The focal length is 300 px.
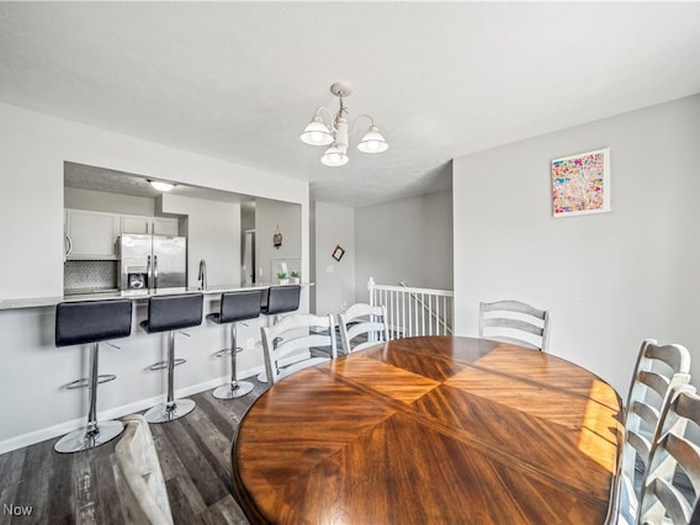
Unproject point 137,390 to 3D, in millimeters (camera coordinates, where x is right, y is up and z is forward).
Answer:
(-1868, -1125, 2733)

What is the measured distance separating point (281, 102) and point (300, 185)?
196 cm

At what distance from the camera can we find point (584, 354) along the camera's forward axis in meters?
2.44

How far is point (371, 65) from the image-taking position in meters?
1.74

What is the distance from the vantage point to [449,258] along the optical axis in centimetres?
481

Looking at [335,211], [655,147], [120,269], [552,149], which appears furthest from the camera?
[335,211]

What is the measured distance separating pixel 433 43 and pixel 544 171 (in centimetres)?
173

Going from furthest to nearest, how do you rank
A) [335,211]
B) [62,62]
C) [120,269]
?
[335,211] → [120,269] → [62,62]

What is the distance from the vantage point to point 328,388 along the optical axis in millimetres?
1284

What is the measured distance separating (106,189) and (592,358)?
6076mm

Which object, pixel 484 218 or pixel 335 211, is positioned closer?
pixel 484 218

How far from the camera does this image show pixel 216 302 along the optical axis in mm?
3241

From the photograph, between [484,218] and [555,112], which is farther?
[484,218]

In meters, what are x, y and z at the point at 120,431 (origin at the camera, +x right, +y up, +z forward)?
(-1.73, -1.28, 2.34)

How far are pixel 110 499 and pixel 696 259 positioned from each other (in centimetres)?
396

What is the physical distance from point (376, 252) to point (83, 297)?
174 inches

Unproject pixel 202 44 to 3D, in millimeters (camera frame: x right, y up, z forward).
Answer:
(-770, 1146, 1617)

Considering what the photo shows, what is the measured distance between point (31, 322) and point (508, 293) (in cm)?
390

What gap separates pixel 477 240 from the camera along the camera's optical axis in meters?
3.10

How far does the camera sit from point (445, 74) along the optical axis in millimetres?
1821

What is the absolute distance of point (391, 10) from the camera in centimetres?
137

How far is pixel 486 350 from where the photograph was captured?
177cm

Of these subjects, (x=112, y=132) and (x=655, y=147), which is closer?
(x=655, y=147)
